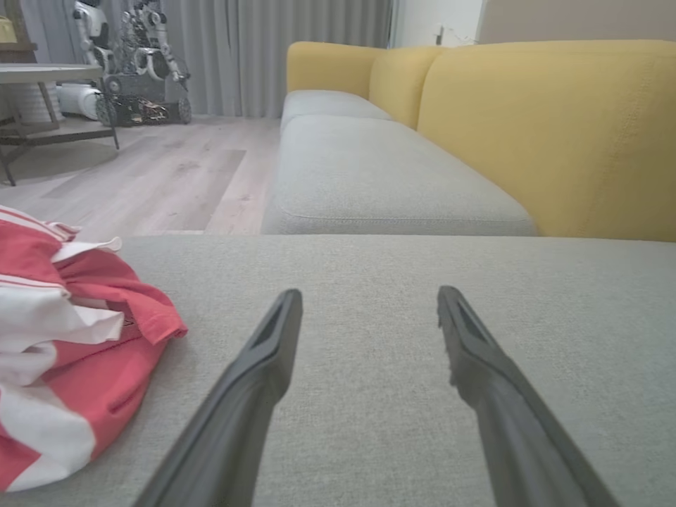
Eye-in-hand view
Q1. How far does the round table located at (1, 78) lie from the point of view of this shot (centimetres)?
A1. Depth: 144.9 cm.

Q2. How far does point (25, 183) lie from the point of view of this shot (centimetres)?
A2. Depth: 162.2 cm.

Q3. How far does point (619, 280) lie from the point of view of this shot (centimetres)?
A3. Depth: 37.6 cm.

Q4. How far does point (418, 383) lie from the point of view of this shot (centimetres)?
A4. Depth: 24.5 cm.

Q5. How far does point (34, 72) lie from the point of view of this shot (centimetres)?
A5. Depth: 156.4 cm.

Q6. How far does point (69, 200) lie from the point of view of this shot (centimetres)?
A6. Depth: 147.8 cm.

